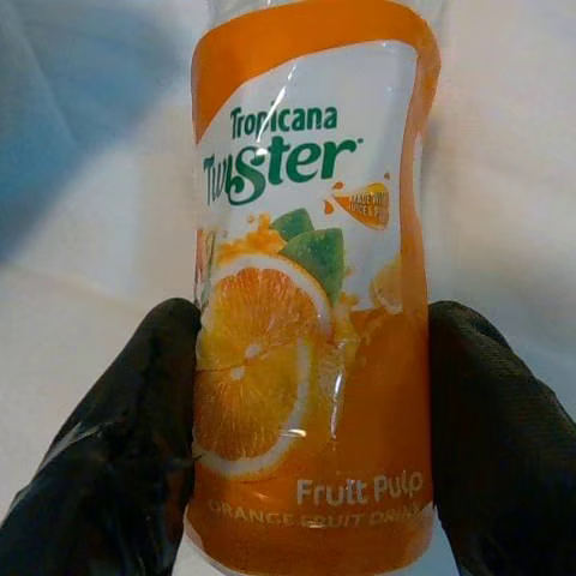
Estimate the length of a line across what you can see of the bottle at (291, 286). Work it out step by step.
True size ≈ 4.1 cm
Opposite edges: (196, 286), (425, 288)
Size in pixels = √((425 - 196)² + (288 - 286)²) = 229 px
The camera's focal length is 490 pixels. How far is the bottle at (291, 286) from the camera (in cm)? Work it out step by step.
Depth = focal length · true size / size in pixels = 490 · 4.1 / 229 = 8.8 cm
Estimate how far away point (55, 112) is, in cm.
15.3
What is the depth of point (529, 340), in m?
0.118
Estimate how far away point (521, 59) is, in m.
0.129
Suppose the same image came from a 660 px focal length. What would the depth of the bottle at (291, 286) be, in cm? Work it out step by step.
Depth = focal length · true size / size in pixels = 660 · 4.1 / 229 = 11.8 cm
